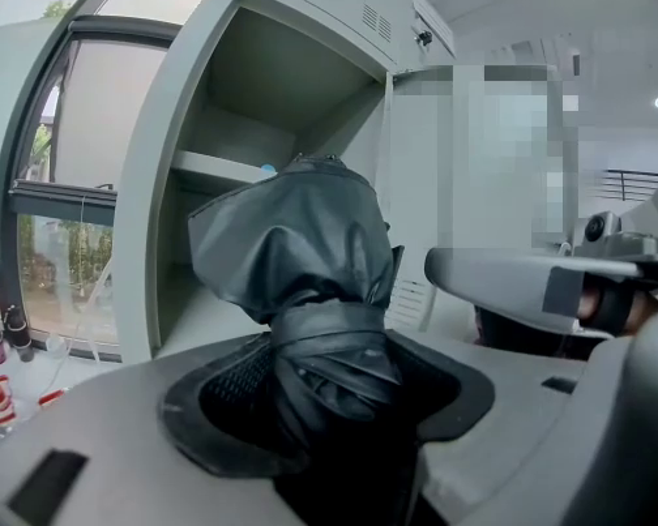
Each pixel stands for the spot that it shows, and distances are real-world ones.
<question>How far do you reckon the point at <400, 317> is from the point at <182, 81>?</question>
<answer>0.351 meters.</answer>
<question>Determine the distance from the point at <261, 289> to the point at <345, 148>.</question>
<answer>0.363 meters.</answer>
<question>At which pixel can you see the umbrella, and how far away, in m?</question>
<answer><299, 251>, 0.070 meters</answer>
